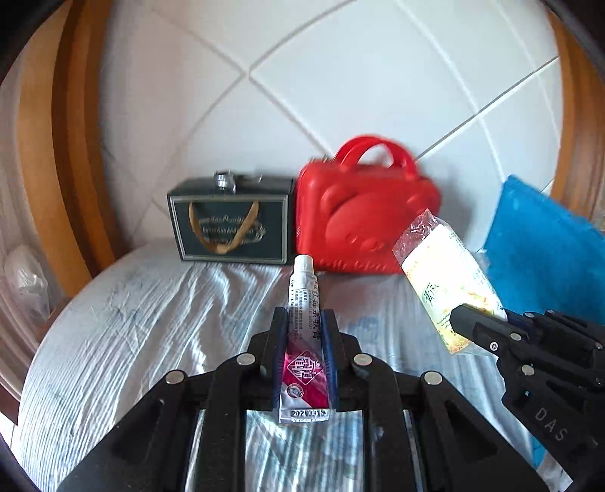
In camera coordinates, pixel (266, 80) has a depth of 40.4 cm.
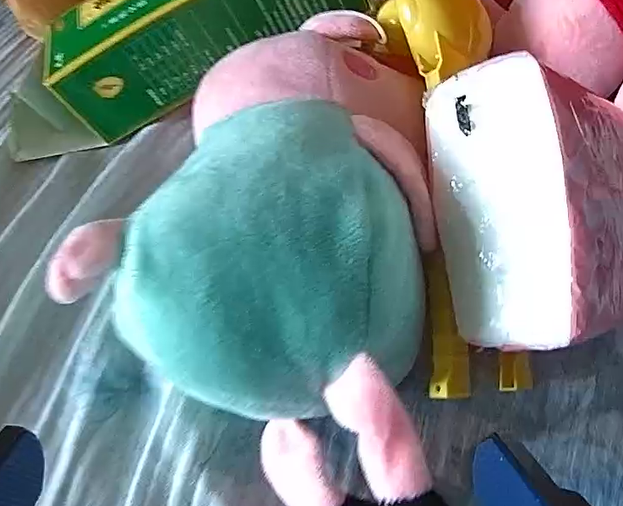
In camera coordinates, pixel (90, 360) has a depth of 17.5 cm.
